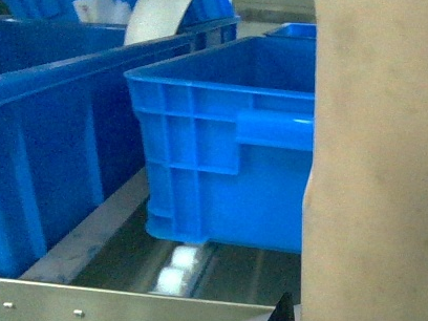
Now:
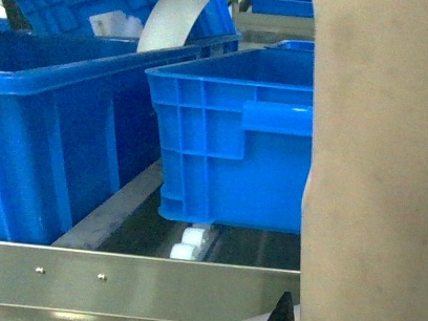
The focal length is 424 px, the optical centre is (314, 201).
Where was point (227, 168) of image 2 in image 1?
[220, 183]
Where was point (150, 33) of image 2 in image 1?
[139, 20]
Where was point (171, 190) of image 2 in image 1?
[158, 206]
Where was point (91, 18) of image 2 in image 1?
[76, 2]
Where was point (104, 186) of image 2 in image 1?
[84, 199]
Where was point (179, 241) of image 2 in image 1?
[169, 263]
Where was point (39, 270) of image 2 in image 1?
[7, 304]
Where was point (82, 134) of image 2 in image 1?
[53, 148]
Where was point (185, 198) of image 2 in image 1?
[174, 215]
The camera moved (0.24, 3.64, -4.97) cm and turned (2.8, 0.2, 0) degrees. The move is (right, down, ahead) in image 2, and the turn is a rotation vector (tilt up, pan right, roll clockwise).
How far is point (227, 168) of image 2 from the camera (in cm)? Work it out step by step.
Same point in image 1: (220, 183)
Lens distortion: small
With the camera's turn undone = (220, 183) rotated by (-2.8, -0.2, 0) degrees = (219, 204)
Parallax in y = 204 - 168 = 36 px
Pixels from centre = 204 - 201 = 3 px
Depth = (focal length * move down - pixels from centre * move ahead) / parallax = (424 * 3.64 - 3 * (-4.97)) / 36 = (1543.36 - (-14.91)) / 36 = 1558.27 / 36 = 43.3 cm
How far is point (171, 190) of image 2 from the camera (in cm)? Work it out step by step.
Same point in image 1: (158, 206)
Lens distortion: small
With the camera's turn undone = (158, 206) rotated by (-2.8, -0.2, 0) degrees = (156, 227)
Parallax in y = 227 - 190 = 37 px
Pixels from centre = 227 - 201 = 26 px
Depth = (focal length * move down - pixels from centre * move ahead) / parallax = (424 * 3.64 - 26 * (-4.97)) / 37 = (1543.36 - (-129.22)) / 37 = 1672.58 / 37 = 45.2 cm
